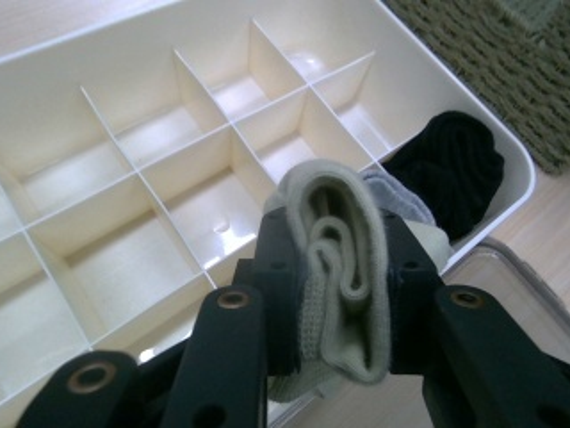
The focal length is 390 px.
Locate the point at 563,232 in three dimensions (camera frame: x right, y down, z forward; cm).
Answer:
(20.9, 1.4, 28.4)

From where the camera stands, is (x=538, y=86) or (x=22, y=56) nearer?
(x=22, y=56)

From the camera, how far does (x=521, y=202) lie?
192 millimetres

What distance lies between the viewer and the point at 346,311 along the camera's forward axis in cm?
8.5

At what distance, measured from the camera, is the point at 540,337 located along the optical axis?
24.7 cm

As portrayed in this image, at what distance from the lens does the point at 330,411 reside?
212 millimetres

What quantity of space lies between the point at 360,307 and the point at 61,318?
0.621 ft

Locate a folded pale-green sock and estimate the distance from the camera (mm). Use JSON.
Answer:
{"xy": [341, 268], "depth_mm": 88}

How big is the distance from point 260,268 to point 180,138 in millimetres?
204

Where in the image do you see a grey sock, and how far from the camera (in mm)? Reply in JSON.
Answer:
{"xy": [396, 197], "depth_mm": 194}

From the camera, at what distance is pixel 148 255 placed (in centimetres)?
22.9

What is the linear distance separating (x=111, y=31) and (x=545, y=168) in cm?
31.8

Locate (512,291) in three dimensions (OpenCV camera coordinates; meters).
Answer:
(0.153, 0.052, 0.257)

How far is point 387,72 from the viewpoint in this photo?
25.6 centimetres

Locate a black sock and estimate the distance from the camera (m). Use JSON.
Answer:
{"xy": [453, 175], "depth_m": 0.207}

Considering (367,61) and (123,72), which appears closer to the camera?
(123,72)

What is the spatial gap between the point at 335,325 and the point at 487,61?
293 mm

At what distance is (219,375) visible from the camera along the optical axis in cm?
5.4

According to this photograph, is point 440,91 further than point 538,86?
No

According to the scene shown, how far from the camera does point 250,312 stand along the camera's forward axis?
0.068 metres
